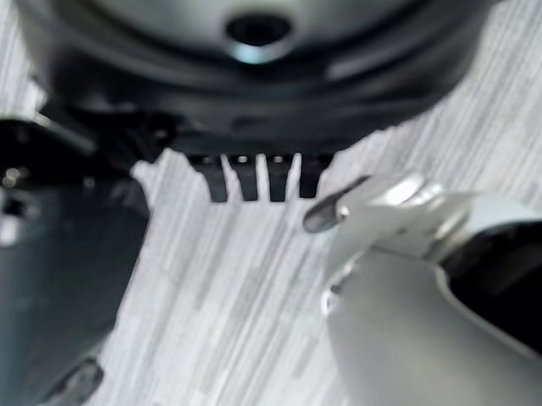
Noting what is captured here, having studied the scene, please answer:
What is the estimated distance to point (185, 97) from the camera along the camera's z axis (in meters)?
0.06

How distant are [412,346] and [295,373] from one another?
60.2 cm

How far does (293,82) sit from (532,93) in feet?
2.42

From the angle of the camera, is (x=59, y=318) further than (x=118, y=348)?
No

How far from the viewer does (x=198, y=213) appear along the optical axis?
0.61 m

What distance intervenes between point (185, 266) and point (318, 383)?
45.0 centimetres

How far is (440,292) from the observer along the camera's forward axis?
6.50 inches

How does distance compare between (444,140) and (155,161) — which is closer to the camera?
(155,161)

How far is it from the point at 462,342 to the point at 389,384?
5.3 cm

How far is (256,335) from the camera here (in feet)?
2.14

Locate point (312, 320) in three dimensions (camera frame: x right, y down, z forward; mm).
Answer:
(101, 265, 622)

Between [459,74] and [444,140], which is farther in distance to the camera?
[444,140]

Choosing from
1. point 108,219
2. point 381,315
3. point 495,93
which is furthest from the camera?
point 495,93

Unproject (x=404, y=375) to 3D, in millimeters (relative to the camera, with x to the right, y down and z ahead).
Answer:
(80, 98, 152)

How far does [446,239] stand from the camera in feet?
0.66

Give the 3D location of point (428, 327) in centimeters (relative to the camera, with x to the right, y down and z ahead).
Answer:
(9.6, 7.0, 15.5)

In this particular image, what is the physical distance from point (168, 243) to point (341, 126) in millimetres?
643

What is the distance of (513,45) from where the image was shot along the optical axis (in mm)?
500

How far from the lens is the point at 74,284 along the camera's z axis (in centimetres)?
6.4

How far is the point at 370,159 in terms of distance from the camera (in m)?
0.57

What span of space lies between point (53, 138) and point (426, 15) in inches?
3.18

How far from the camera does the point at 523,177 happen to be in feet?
1.77

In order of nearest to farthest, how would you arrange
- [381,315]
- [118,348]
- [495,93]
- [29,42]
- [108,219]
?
[29,42] → [108,219] → [381,315] → [495,93] → [118,348]
